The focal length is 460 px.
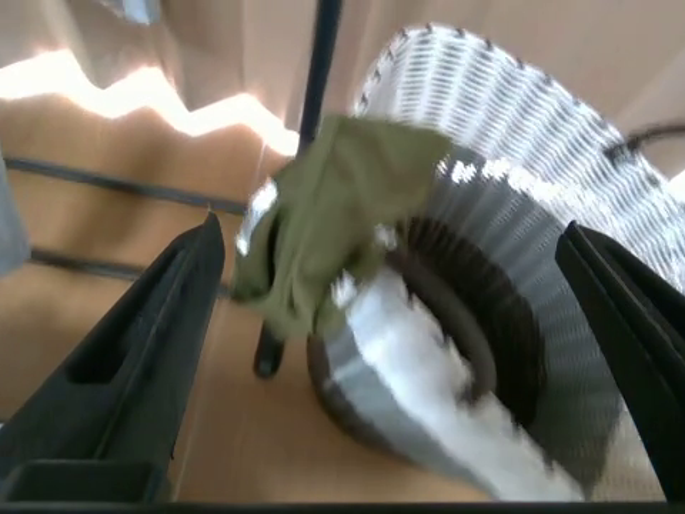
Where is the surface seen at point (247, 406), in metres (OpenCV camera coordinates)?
(-0.140, 0.224, 0.699)

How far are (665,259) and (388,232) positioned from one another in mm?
351

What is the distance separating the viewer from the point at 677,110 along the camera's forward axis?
0.757 metres

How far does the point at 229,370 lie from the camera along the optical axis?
2.337ft

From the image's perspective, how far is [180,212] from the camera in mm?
784

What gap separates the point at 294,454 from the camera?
684 mm

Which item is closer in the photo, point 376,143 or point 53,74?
point 376,143

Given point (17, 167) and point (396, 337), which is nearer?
point (396, 337)

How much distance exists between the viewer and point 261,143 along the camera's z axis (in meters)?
0.858

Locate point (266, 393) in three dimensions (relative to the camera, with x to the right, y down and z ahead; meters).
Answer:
(-0.114, 0.209, 0.710)

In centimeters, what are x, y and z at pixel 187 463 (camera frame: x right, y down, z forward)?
(-21.7, 29.2, 65.8)

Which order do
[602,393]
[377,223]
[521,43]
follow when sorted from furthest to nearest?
[521,43] → [602,393] → [377,223]

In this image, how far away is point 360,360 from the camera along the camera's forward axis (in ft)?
1.533

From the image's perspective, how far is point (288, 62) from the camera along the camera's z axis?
771mm

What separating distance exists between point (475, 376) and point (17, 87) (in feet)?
2.954

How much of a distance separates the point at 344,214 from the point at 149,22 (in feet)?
1.500

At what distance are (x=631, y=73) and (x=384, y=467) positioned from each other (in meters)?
0.726

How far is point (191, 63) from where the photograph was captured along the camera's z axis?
31.52 inches

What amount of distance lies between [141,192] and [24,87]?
0.928 feet

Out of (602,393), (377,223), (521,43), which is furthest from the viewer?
(521,43)

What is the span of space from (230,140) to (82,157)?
0.246 m

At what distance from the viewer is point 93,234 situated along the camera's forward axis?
0.748 metres
